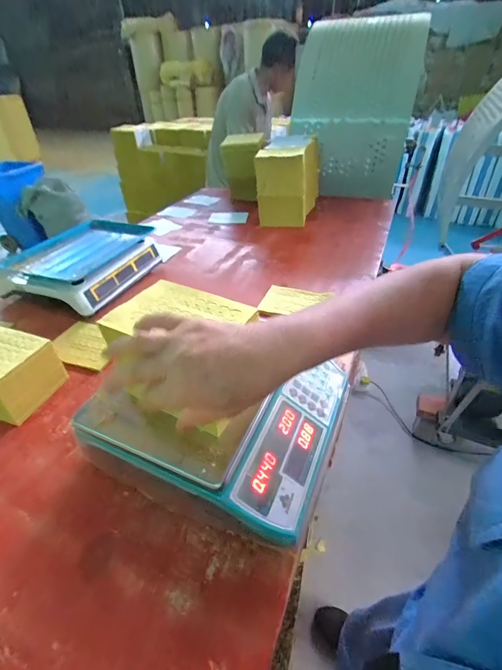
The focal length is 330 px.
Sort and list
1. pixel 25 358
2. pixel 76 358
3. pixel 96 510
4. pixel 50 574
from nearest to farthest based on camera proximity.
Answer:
pixel 50 574 → pixel 96 510 → pixel 25 358 → pixel 76 358

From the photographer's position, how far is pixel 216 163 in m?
1.633

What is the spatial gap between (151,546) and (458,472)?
1.342 m

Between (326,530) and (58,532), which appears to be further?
(326,530)

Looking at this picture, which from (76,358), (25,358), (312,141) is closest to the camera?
(25,358)

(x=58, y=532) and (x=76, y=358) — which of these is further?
(x=76, y=358)

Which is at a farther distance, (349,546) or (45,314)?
(349,546)

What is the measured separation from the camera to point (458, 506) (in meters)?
1.232

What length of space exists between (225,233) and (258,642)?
1.062 meters

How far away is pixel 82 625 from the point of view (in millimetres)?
347

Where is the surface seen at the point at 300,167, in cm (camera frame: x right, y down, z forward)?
(15.5, -52.1, 101.3)

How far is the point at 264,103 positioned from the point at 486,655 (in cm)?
184.5

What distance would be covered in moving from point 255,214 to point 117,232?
0.511 meters

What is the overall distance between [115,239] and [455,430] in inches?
51.29

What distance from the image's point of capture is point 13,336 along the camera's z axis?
568mm

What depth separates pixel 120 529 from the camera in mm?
417

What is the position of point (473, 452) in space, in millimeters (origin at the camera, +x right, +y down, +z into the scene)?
(936, 495, 1371)

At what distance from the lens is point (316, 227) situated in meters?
1.089

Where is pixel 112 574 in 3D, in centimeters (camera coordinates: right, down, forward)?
(-16.2, 28.1, 38.2)

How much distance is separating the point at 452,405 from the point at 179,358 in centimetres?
127.4

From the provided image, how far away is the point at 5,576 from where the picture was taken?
383 millimetres

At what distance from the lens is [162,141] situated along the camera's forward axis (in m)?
2.149

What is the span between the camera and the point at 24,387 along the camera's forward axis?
1.721 feet
